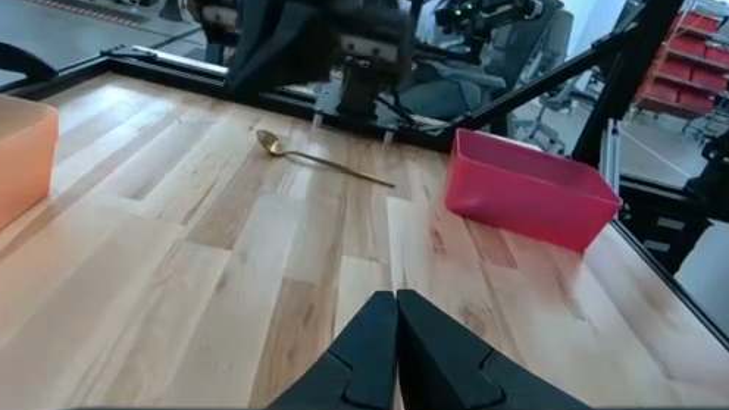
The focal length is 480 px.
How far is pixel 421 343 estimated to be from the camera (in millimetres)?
79

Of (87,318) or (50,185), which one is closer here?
(87,318)

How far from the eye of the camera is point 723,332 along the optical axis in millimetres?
447

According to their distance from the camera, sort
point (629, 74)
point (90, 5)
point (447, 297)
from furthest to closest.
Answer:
point (90, 5)
point (629, 74)
point (447, 297)

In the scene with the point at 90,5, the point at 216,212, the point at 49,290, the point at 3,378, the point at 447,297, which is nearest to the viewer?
the point at 3,378

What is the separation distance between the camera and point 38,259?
31.5cm

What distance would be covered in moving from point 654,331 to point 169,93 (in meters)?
0.648

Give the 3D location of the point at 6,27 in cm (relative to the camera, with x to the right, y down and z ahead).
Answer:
(-254.7, -126.4, 338.2)

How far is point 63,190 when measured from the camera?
39.4cm

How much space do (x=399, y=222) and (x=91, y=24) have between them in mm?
4492

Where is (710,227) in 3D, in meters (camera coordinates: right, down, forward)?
(0.557, 0.036, 0.768)

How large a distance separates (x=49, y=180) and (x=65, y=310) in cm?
15.1

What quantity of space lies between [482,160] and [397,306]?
22.16 inches

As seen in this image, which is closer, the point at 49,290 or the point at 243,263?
the point at 49,290

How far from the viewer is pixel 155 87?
0.679 meters

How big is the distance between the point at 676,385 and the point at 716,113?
5488 millimetres

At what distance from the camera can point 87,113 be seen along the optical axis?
0.540 meters

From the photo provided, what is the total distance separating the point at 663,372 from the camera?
37.5 centimetres

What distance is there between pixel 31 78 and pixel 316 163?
0.342 meters

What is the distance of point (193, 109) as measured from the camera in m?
0.640

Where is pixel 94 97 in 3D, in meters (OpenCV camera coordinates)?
(-0.336, -0.133, 0.591)

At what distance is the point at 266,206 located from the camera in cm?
45.7

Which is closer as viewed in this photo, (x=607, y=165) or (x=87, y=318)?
(x=87, y=318)
